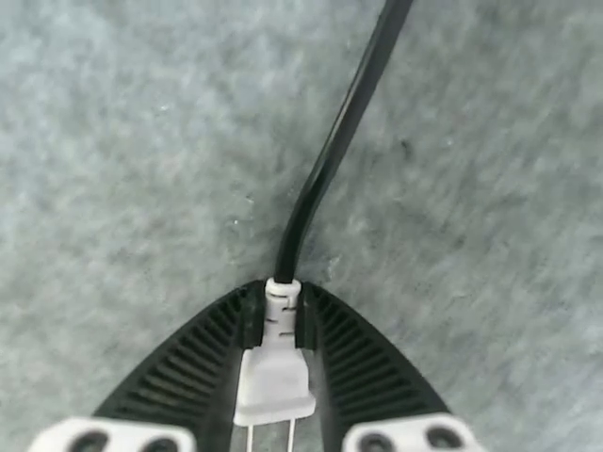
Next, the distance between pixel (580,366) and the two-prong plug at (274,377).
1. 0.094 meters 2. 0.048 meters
1. 0.094 meters
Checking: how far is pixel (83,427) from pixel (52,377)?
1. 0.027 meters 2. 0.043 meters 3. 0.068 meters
3. 0.068 meters
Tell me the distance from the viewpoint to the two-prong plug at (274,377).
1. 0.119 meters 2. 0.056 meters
1. 0.119 meters
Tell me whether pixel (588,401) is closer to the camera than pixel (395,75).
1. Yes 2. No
2. No
